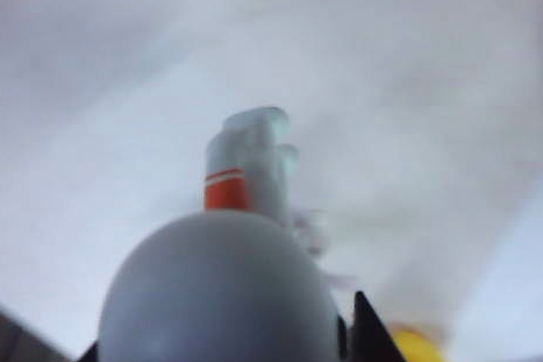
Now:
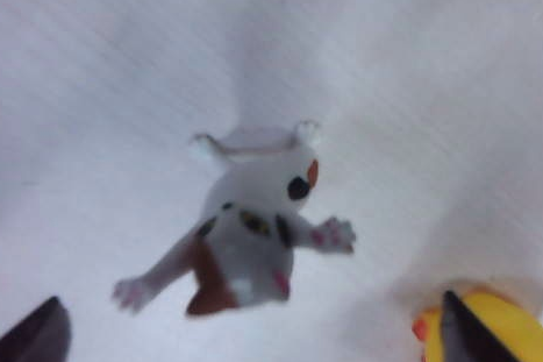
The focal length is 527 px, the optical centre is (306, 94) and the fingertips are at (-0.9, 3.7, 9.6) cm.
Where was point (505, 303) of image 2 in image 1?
[421, 339]
